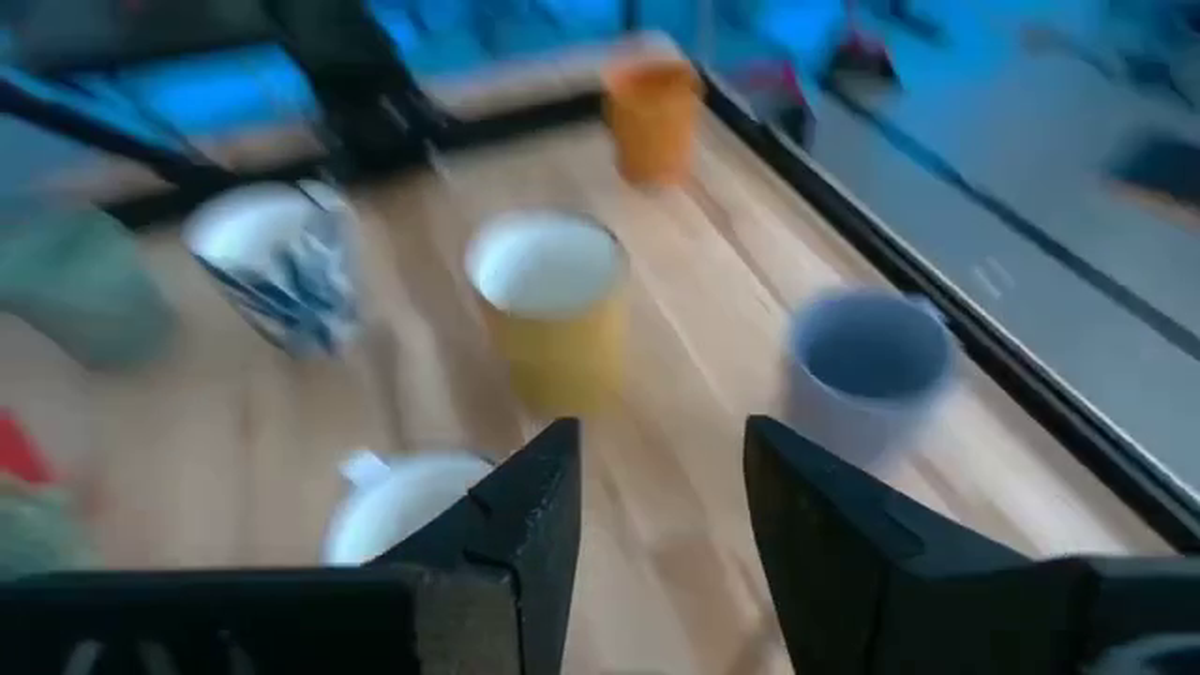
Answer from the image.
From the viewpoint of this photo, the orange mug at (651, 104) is 21.1 in away.
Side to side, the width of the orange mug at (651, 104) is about 3.3 in.
